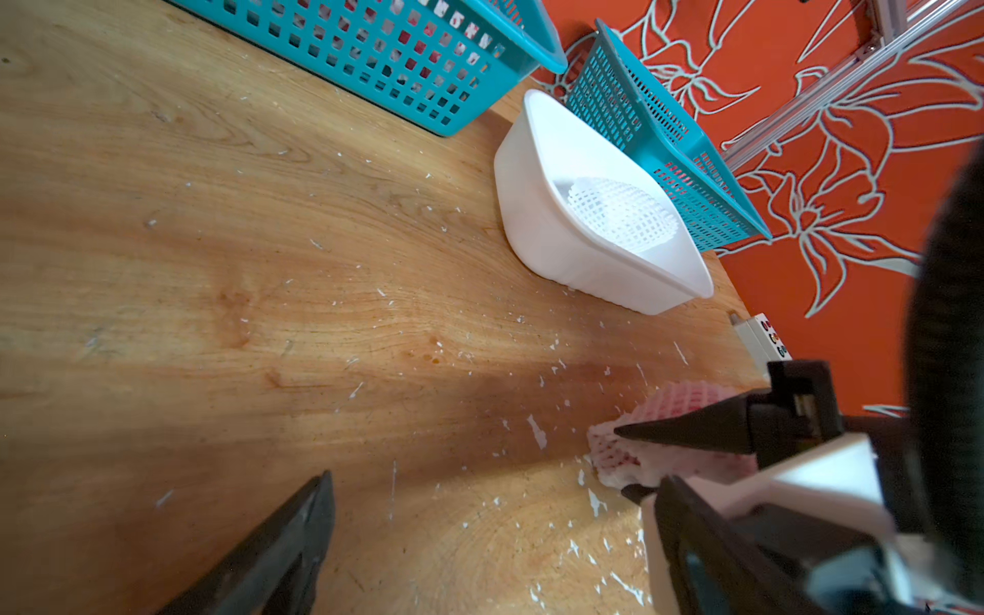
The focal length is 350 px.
- distance left right from fingers to the teal basket @ <432, 58>? (Unit: centimetres) No need to be exact. Just the number. Use signs: + is left.
= 4
- how far forward must the claw go to be level with the teal basket @ <432, 58>
(Unit: centimetres) No need to be exact. Just the number.
= 21
